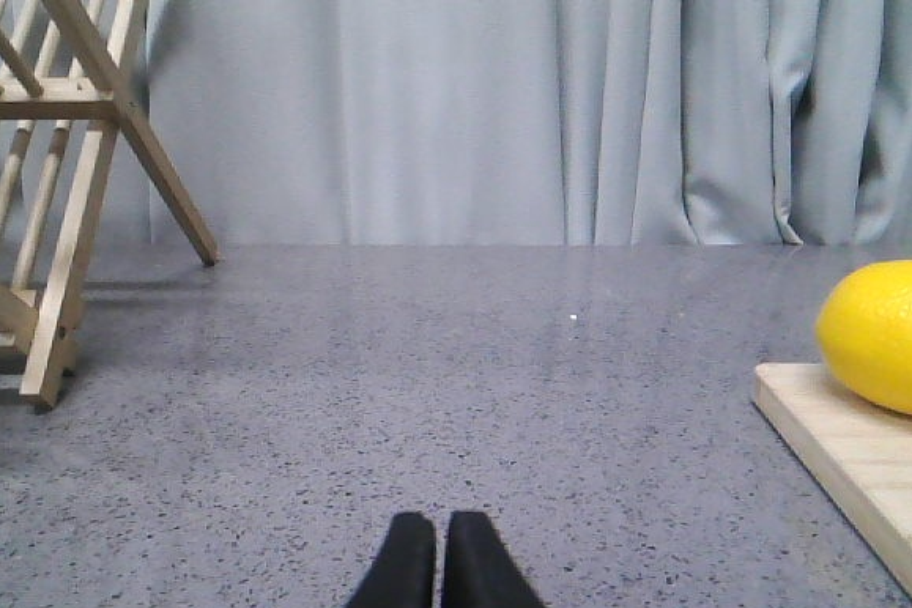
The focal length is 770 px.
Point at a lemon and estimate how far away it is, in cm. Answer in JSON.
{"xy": [879, 323], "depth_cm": 31.5}
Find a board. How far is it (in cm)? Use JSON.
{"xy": [876, 460], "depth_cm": 29.9}
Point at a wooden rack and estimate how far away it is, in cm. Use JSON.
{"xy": [57, 70], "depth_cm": 50.4}
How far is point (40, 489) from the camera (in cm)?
32.0
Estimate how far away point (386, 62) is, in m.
0.66
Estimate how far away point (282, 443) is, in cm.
35.5
